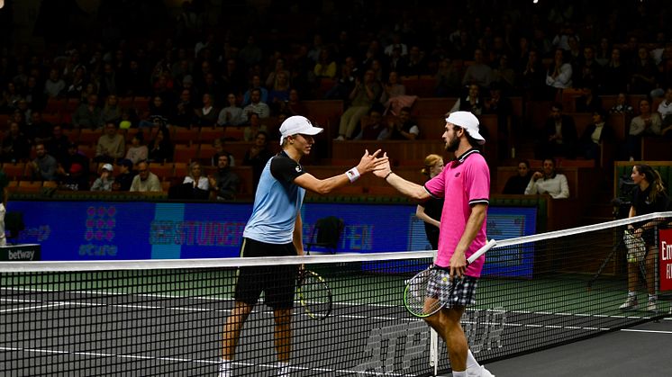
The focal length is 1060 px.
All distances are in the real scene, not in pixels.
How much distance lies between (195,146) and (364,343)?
12.2 metres

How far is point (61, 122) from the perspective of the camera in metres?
25.0

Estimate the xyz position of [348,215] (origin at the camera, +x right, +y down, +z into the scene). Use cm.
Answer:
(20, 45, 1766)

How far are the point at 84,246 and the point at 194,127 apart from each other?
15.0ft

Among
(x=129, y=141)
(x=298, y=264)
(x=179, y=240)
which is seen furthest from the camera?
(x=129, y=141)

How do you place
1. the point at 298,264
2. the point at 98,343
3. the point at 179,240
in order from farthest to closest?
the point at 179,240 > the point at 98,343 > the point at 298,264

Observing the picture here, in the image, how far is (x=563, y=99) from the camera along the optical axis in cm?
2069

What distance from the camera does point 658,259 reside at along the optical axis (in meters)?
12.6

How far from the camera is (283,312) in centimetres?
762

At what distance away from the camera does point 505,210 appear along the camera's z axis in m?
16.8

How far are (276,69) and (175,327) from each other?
1284cm

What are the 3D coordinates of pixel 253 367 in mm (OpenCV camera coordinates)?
(-679, 1478, 8742)

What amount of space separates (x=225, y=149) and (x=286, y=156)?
13004 millimetres

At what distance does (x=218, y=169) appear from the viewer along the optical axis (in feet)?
62.6

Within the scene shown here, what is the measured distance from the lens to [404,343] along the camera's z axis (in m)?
9.27

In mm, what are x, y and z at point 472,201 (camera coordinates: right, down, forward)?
(898, 83, 6980)

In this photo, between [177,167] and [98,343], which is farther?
[177,167]

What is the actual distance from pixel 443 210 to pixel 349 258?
3.02 feet

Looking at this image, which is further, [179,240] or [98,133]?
[98,133]

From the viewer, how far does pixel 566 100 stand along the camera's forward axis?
20.6 meters

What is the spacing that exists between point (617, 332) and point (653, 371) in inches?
92.2

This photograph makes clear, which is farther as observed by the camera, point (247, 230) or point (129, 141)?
point (129, 141)

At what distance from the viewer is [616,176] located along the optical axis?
16.7 metres
